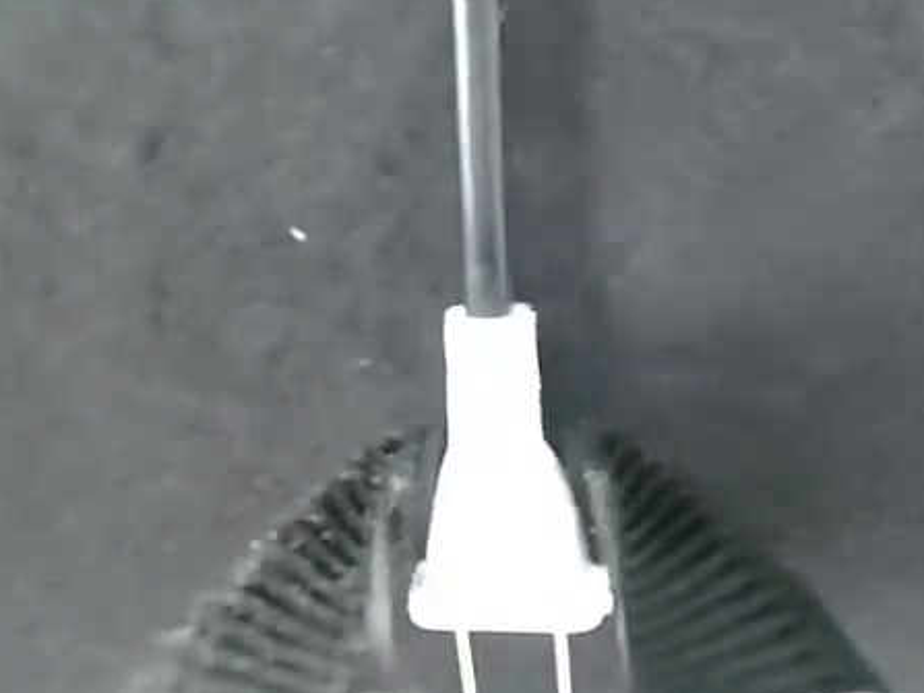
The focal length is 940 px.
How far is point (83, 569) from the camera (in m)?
0.139
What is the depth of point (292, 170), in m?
0.113
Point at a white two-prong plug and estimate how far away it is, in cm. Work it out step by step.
Position in the image: (507, 569)
Edges: (510, 632), (517, 304)
Size in pixels = √((517 − 510)² + (632 − 304)²) = 328 px
Actual size ≈ 4.1 cm
Distance from the camera = focal length × actual size ÷ size in pixels = 940 × 4.1 ÷ 328 = 11.7 cm
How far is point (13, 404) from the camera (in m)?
0.128
